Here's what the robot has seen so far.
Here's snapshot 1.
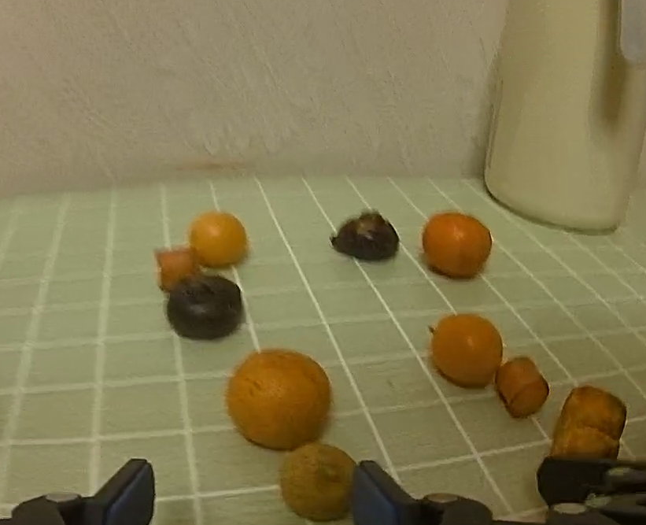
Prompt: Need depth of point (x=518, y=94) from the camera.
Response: 439 mm

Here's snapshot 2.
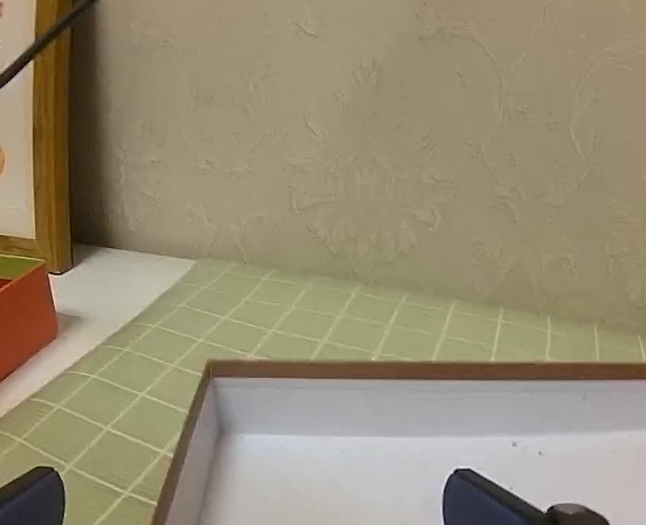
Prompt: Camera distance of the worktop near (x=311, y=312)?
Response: 427 mm

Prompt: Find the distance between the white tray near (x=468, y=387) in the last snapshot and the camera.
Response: 292 mm

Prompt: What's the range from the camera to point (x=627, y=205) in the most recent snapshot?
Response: 413 mm

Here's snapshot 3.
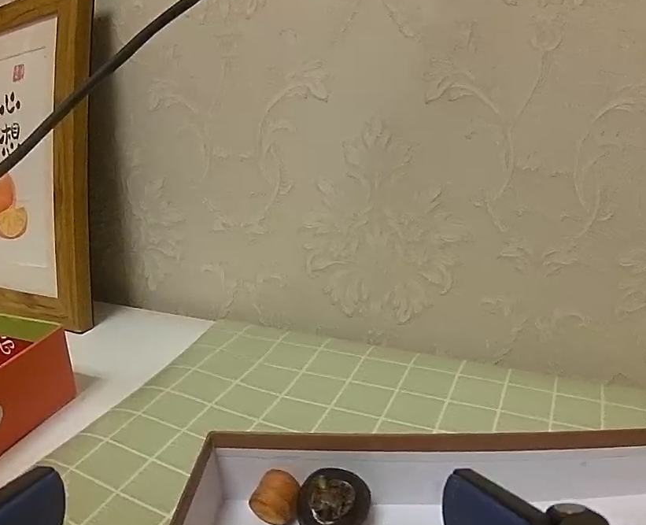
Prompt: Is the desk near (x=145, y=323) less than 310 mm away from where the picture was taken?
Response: no

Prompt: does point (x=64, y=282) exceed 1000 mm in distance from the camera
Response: no

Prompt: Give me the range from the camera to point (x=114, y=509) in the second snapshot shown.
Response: 244 mm

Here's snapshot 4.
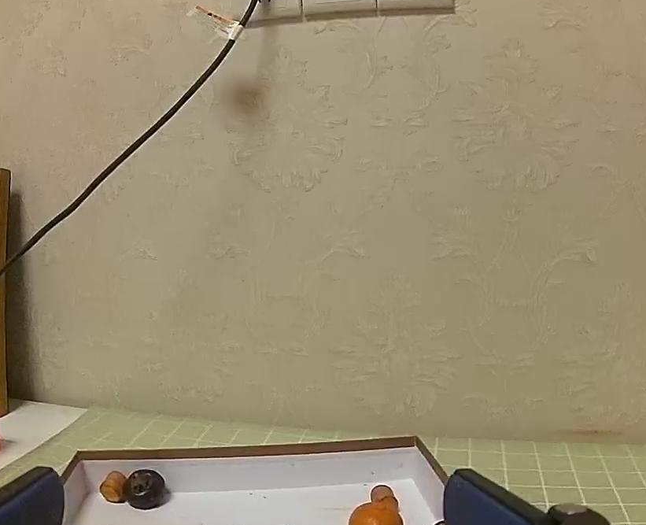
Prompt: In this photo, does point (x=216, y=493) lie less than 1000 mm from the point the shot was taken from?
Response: yes

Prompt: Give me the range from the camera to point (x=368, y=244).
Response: 667 mm

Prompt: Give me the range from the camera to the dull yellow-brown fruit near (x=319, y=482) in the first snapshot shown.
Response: 182 mm

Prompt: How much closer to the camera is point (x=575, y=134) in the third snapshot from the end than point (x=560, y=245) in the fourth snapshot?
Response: 210 mm

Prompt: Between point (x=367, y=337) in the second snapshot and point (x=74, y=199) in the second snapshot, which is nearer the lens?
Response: point (x=367, y=337) in the second snapshot

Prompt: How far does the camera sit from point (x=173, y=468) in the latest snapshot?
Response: 512 mm

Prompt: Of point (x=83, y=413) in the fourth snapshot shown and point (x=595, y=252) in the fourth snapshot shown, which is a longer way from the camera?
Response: point (x=83, y=413) in the fourth snapshot shown

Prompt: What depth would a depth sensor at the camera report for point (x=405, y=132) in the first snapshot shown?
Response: 526 mm

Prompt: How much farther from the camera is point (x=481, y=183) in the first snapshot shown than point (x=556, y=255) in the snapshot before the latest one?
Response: 89 mm

